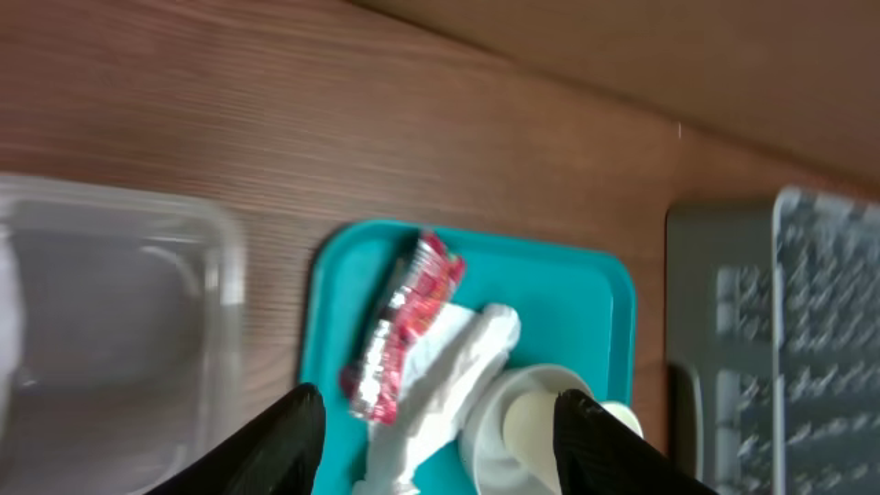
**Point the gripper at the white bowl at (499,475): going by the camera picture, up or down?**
Camera frame says down.

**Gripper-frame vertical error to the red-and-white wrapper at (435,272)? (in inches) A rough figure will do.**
Move 3 inches down.

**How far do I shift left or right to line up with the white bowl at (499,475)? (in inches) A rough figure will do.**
2 inches to the right, roughly.

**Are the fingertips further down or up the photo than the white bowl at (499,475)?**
In the photo, the fingertips appear further up.

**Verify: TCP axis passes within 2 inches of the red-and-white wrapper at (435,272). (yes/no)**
No

